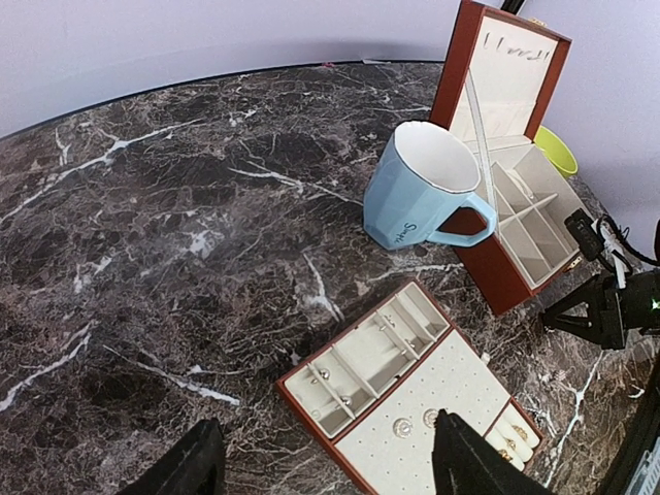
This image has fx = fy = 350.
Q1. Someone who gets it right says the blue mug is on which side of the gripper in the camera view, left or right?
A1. Right

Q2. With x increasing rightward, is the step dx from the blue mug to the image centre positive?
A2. No

